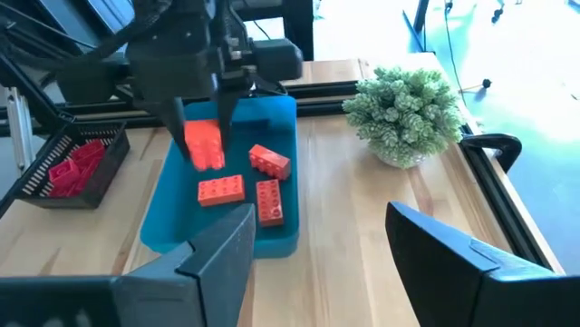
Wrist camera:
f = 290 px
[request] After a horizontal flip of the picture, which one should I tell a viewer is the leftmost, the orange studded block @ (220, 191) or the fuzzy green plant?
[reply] the fuzzy green plant
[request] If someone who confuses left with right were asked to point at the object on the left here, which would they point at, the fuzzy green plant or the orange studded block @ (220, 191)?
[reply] the fuzzy green plant
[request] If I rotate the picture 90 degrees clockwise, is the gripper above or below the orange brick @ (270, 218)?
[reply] below
